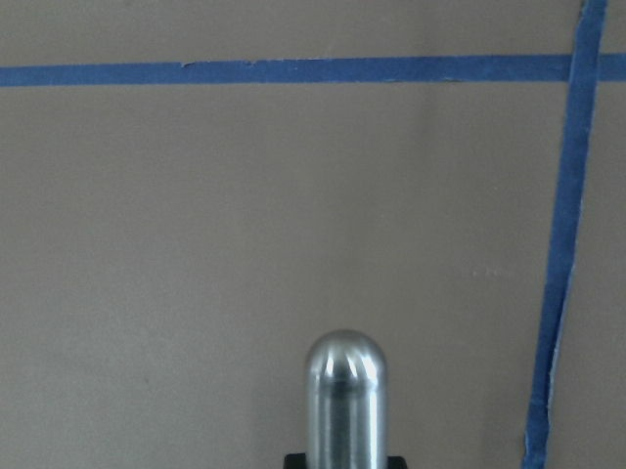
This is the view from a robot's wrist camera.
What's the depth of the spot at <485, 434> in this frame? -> About 0.205 m from the camera.
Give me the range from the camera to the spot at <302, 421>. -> Approximately 0.228 m.
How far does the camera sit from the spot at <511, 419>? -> Depth: 0.201 m.
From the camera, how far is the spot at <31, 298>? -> Looks like 0.255 m.
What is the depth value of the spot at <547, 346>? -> About 0.191 m.
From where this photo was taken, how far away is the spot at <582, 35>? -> Estimated at 0.167 m.
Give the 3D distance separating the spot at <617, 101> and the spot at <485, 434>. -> Around 0.149 m.
